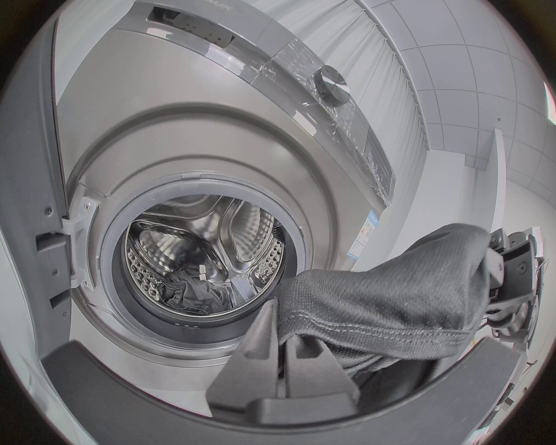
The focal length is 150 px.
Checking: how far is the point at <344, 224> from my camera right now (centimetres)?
26.0 cm
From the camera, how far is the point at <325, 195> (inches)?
8.8 in
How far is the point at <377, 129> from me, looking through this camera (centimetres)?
96.9 cm
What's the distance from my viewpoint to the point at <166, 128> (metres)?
0.112 m
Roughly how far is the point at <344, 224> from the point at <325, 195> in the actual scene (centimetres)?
7.4 cm
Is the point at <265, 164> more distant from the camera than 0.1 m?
Yes
